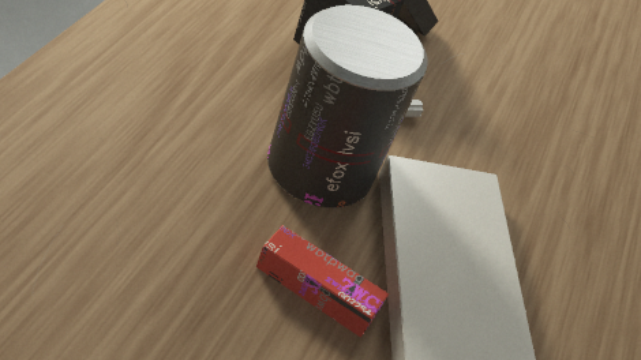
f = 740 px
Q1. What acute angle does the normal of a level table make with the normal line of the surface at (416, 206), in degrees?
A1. 0°

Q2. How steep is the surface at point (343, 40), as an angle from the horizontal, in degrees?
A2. 0°

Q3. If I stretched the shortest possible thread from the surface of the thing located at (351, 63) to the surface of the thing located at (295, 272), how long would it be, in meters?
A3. 0.04 meters

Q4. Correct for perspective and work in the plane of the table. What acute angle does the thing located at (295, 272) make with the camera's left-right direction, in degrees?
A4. 31°

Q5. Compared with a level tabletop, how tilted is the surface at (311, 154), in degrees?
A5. 90°

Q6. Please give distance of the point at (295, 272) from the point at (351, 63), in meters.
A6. 0.12 meters

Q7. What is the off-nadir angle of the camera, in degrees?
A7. 45°

